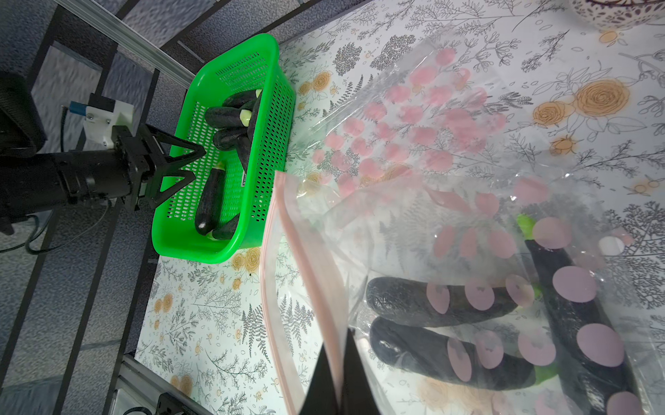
> What's the 3D distance the eggplant at (209, 209) to the green basket at (248, 68) in centimeters?
27.9
> What's the biggest dimension of the green basket in centimeters?
37.3
> How far is the green basket from me, looking through this camera in centimeters?
46.6
